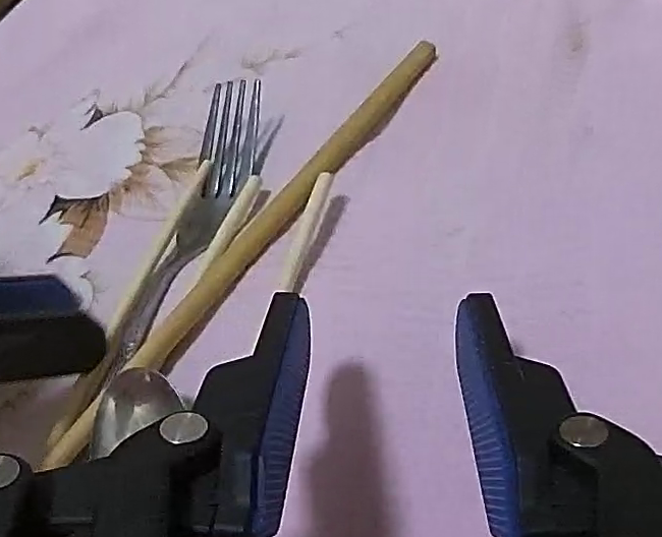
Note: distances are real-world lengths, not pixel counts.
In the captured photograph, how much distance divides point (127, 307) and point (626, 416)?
14.5cm

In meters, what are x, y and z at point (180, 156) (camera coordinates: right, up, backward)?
(-0.058, 0.042, -0.235)

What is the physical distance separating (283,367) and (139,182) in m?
0.154

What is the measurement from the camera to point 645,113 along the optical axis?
0.556 feet

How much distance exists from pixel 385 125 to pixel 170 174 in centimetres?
8.4

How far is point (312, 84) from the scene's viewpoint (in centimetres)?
23.5

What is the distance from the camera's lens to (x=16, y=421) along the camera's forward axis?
177 millimetres

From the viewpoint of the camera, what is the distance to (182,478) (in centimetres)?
7.6

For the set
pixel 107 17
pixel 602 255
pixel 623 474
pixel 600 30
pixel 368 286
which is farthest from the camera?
pixel 107 17

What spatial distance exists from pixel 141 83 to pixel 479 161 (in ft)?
0.550

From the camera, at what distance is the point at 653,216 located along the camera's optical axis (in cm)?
14.9

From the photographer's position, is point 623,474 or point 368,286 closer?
point 623,474

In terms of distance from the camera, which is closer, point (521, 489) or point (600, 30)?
point (521, 489)

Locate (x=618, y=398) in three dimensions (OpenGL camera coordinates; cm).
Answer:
(6.2, -3.1, -12.6)

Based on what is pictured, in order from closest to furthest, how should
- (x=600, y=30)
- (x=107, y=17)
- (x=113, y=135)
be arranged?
(x=600, y=30), (x=113, y=135), (x=107, y=17)

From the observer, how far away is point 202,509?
0.239 feet

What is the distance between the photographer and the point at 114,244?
0.215m

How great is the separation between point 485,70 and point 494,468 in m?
0.158

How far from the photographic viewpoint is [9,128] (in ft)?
0.959

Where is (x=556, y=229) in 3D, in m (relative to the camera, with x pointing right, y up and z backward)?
(0.059, 0.009, -0.158)

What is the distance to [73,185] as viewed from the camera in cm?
24.0

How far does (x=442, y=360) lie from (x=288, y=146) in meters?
0.102

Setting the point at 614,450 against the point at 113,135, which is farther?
the point at 113,135
